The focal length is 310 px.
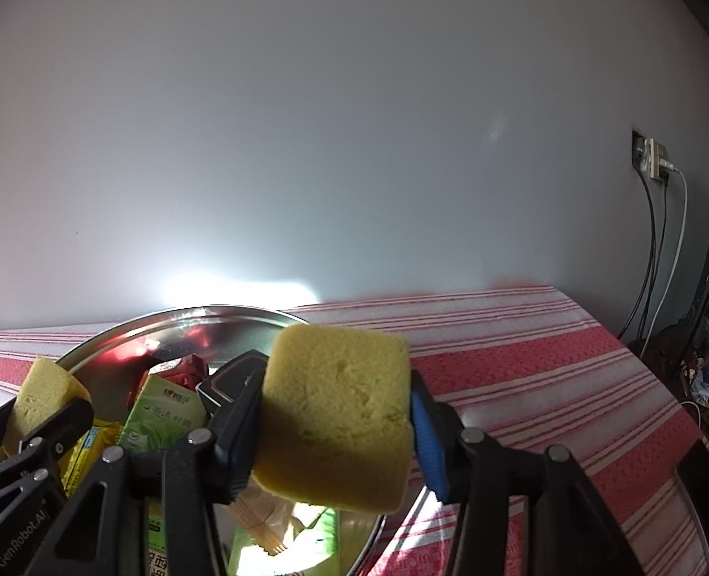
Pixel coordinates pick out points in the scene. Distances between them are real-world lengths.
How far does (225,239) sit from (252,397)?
0.885ft

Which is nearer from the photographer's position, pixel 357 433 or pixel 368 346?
pixel 357 433

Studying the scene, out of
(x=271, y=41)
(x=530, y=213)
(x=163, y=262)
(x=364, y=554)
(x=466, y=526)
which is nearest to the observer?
(x=466, y=526)

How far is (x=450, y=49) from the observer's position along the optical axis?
256 mm

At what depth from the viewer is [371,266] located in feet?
1.193

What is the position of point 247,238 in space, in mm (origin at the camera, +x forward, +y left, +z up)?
(325, 118, 57)

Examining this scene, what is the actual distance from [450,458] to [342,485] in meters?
0.037

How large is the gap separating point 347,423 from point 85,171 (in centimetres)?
40.5

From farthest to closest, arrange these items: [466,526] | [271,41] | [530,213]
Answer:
[530,213] > [271,41] > [466,526]

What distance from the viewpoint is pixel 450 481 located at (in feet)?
0.207

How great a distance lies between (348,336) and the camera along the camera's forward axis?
0.115 meters

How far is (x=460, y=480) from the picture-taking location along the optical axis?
63 millimetres

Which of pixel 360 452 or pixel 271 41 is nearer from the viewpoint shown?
pixel 360 452

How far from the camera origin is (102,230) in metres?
0.282

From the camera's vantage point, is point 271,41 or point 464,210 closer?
point 271,41

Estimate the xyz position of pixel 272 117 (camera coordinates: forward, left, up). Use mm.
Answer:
(271, 81, 177)

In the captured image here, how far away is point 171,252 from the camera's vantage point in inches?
12.37

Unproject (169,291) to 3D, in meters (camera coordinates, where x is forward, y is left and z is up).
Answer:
(0.334, 0.231, -0.003)

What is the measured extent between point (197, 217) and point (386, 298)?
9.75 inches

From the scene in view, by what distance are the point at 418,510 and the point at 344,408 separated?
11.0 centimetres

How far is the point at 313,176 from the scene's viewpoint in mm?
307

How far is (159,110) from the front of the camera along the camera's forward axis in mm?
240

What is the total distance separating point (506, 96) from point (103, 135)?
1.584ft
